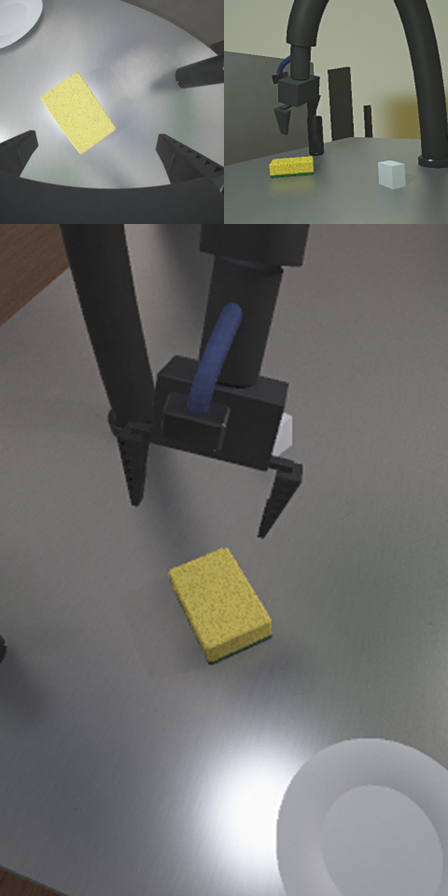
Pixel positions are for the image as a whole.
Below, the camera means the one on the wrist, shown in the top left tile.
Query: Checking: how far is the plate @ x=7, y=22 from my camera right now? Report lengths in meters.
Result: It's roughly 0.169 meters from the lens.
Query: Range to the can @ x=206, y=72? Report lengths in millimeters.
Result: Close to 198 millimeters.
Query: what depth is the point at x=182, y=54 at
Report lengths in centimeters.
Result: About 29.5 centimeters.
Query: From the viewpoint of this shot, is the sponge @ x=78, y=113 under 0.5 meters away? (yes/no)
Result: yes
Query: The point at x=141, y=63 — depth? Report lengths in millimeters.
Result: It's roughly 259 millimeters from the lens.
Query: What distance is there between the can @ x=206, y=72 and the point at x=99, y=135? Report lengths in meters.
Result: I get 0.221 meters.
